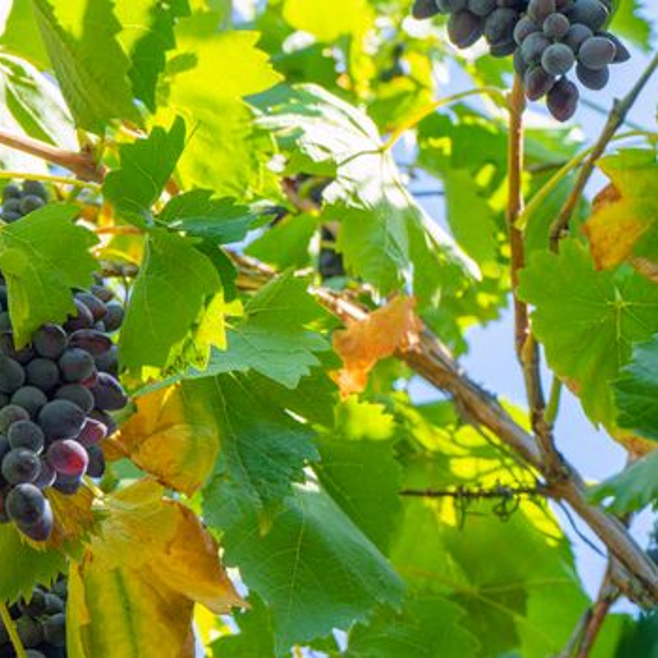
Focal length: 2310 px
Q1. I'd like the distance from the camera to the bunch of grapes seen at (31, 401). I need it in m. Digits only.
A1. 1.30

Q2. So how far away from us is the point at (463, 519) in this picture in m? Digits only.
A2. 1.94

Q3. Determine whether the point at (202, 344) is positioned farther from the camera than the point at (437, 422). (Y/N)
A3. N

Q4. What's the camera depth reading for the point at (555, 271) in m? Digits only.
A4. 1.62

